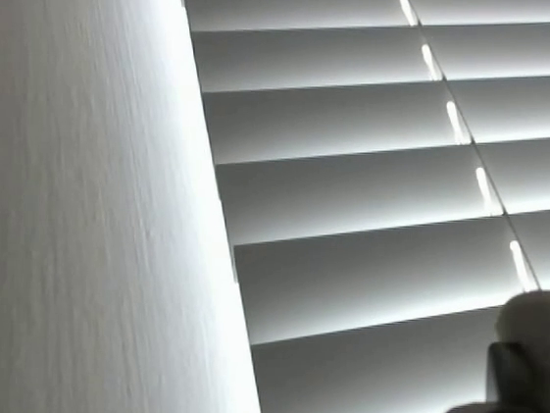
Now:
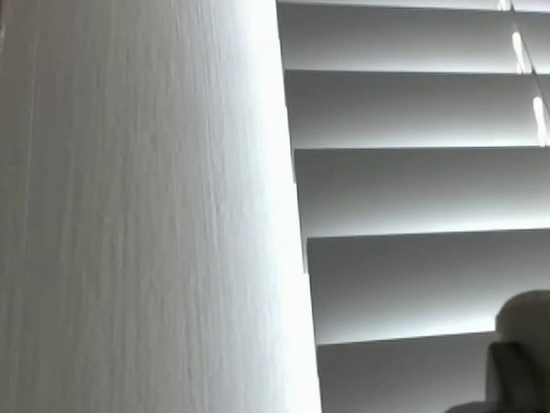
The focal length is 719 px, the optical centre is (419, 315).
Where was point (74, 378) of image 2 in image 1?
[9, 408]
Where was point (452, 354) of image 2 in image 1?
[385, 347]
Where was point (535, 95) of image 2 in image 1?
[448, 100]
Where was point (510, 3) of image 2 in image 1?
[417, 19]
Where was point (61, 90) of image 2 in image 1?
out of view
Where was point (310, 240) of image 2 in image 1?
[237, 249]
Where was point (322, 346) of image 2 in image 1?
[256, 347]
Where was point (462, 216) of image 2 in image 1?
[385, 215]
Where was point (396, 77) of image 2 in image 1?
[312, 93]
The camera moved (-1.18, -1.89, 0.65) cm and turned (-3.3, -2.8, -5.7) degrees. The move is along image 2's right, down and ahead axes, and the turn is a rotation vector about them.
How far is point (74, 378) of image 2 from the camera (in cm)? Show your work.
Same point in image 1: (9, 408)
Lens distortion: small
With the camera's turn undone = (9, 408) rotated by (3.3, 2.8, 5.7) degrees = (51, 326)
Shift in y = 326 − 378 = -52 px
Pixels from centre = 326 − 315 = 11 px
Depth = (focal length × move down − pixels from centre × move ahead) ÷ shift = (719 × (-1.89) − 11 × 0.65) ÷ (-52) = (-1358.91 − 7.15) ÷ (-52) = -1366.06 ÷ (-52) = 26.3 cm
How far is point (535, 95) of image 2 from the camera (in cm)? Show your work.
Same point in image 1: (448, 100)
Lens distortion: small
With the camera's turn undone = (448, 100) rotated by (3.3, 2.8, 5.7) degrees = (508, 59)
Shift in y = 59 − 95 = -36 px
Pixels from centre = 59 − 315 = -256 px
Depth = (focal length × move down − pixels from centre × move ahead) ÷ shift = (719 × (-1.89) − (-256) × 0.65) ÷ (-36) = (-1358.91 − (-166.4)) ÷ (-36) = -1192.51 ÷ (-36) = 33.1 cm
